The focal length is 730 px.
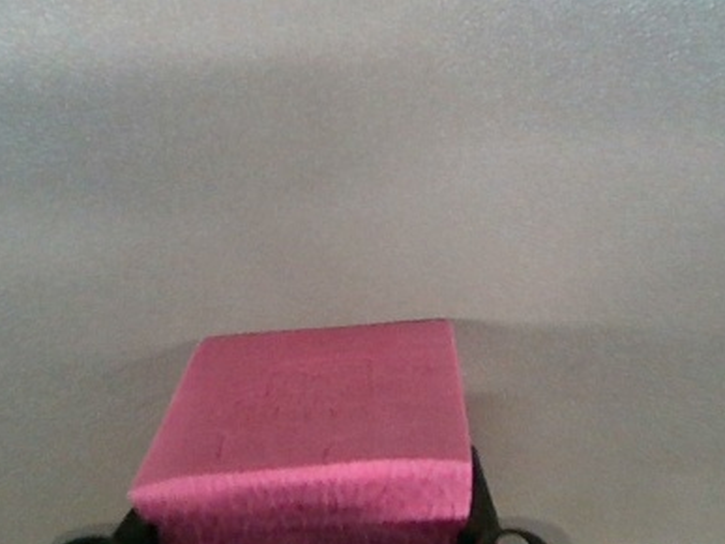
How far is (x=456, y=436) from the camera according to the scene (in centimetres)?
12.7

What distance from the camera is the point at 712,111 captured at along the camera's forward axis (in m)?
0.16

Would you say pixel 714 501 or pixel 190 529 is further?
pixel 714 501

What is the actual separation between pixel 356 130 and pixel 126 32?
0.05 metres

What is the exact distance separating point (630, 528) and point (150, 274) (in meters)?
0.14

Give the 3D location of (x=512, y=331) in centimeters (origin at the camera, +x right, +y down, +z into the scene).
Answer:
(3.6, 1.4, 17.4)

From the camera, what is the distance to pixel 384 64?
0.506 ft

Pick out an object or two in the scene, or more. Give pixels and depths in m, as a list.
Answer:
- pink foam cube (311, 462): 0.122 m

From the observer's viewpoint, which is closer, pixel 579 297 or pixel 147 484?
pixel 147 484

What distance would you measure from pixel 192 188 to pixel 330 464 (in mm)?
74

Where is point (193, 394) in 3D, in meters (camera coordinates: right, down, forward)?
(-0.034, 0.024, 0.147)

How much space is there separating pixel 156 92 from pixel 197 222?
0.100ft

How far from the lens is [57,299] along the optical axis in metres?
0.17

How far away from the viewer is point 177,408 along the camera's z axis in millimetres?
144

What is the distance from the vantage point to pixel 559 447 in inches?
7.22

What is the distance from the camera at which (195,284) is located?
0.17 meters

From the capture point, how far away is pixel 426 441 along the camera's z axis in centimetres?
12.5

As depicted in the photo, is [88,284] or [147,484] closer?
[147,484]
